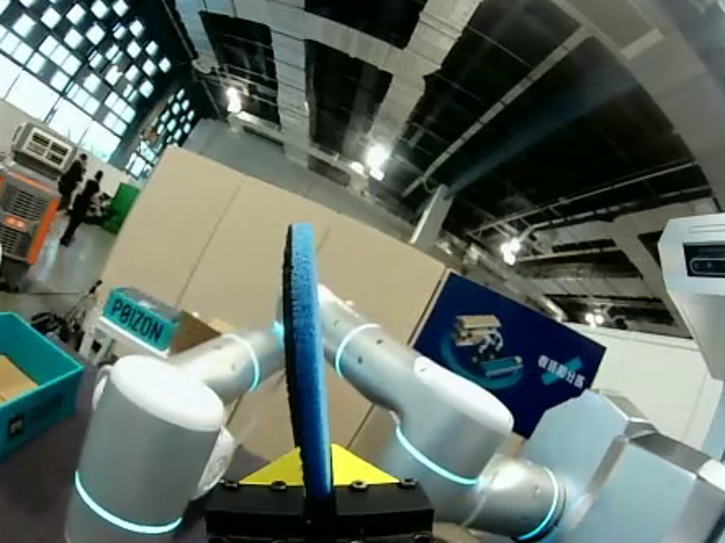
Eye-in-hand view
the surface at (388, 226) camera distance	26 feet
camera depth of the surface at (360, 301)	7 feet
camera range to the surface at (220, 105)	25 feet
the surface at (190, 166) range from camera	8 feet
